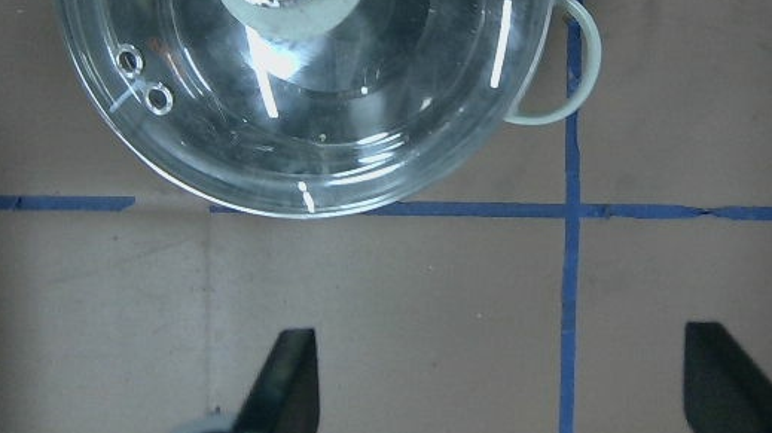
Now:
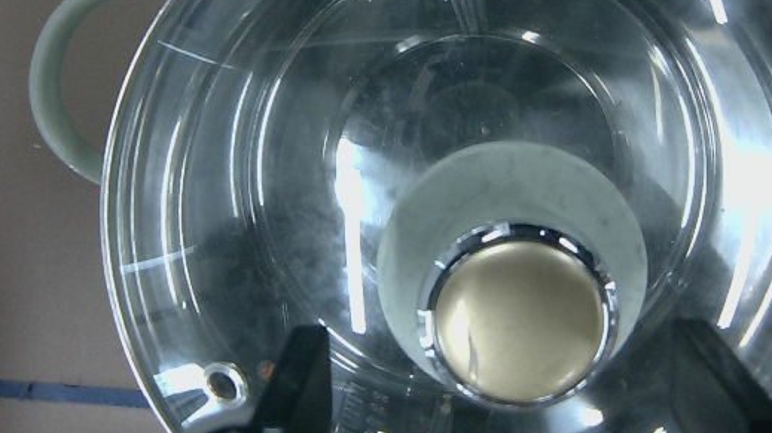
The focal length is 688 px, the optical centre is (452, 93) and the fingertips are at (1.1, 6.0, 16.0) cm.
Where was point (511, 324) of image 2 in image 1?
out of view
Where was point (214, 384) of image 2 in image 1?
[123, 63]
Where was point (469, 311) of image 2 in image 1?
out of view
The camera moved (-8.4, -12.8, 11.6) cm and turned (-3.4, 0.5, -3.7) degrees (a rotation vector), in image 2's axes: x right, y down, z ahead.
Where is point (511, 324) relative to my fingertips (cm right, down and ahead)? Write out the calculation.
In image 1: out of view, so can't triangulate
Estimated depth: about 15.0 cm
Right of the camera = (x - centre x) * depth / focal length = (511 - 452) * 15.0 / 688 = 1.3 cm
Down from the camera = (y - centre y) * depth / focal length = (324 - 93) * 15.0 / 688 = 5.0 cm
Offset = (right, down, depth) - fingertips = (1.3, 5.0, 15.0) - (1.1, 6.0, 16.0) = (0.2, -1.0, -1.0) cm
Between the fingers? maybe
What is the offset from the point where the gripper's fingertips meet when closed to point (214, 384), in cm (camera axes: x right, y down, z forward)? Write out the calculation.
In image 1: (123, 63)
Lens distortion: small
Without the rotation = (123, 63) rotated by (3.4, -0.5, 3.7) degrees = (118, 0)
Shift in y = 0 - 384 = -384 px
Pixels from centre = 0 - 93 = -93 px
Depth = (focal length * move down - pixels from centre * move ahead) / shift = (688 * (-12.8) - (-93) * 11.6) / (-384) = (-8806.4 - (-1078.8)) / (-384) = -7727.6 / (-384) = 20.1 cm
Right of the camera = (x - centre x) * depth / focal length = (214 - 452) * 20.1 / 688 = -7.0 cm
Down from the camera = (y - centre y) * depth / focal length = (384 - 93) * 20.1 / 688 = 8.5 cm
Offset = (right, down, depth) - fingertips = (-7.0, 8.5, 20.1) - (1.1, 6.0, 16.0) = (-8.1, 2.5, 4.1) cm
Between the fingers? no
